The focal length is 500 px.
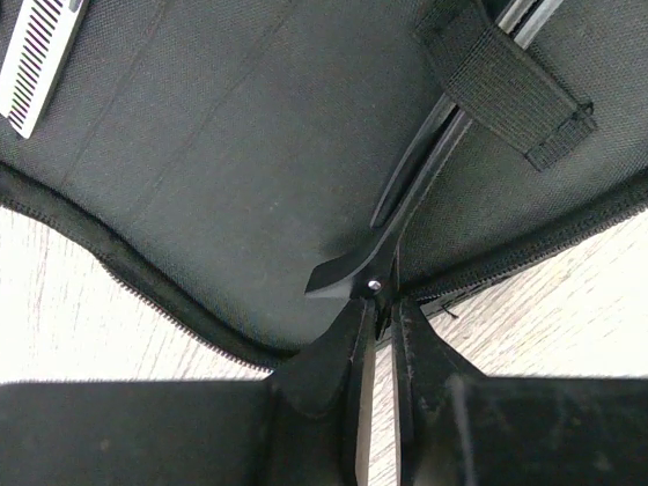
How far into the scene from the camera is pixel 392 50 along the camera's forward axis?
0.350ft

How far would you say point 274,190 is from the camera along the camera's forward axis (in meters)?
0.14

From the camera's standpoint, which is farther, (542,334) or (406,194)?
(542,334)

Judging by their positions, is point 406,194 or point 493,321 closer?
point 406,194

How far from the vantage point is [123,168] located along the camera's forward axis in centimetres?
15.7

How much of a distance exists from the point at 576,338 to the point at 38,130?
0.17 meters

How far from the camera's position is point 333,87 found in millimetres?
117

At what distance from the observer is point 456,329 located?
15.8 centimetres

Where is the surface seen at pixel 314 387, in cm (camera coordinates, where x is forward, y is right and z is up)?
(7.8, -0.1, -2.2)

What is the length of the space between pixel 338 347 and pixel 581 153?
0.229ft

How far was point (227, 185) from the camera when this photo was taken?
0.15 metres

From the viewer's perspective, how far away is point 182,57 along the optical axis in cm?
12.6

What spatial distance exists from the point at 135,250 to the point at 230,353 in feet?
0.16

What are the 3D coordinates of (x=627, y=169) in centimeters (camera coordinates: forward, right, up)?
(10.7, 7.0, 1.7)

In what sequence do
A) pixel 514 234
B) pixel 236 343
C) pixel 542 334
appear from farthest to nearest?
pixel 236 343 > pixel 542 334 > pixel 514 234

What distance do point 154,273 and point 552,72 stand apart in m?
0.14

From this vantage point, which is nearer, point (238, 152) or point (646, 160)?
point (646, 160)

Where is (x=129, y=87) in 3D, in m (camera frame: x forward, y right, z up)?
(0.136, -0.050, 0.040)

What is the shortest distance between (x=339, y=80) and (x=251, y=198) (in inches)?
1.85

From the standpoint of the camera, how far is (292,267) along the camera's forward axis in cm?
15.9

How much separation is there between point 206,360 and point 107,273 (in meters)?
0.05

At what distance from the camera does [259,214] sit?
0.491 ft

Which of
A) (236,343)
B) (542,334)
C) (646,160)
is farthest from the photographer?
(236,343)
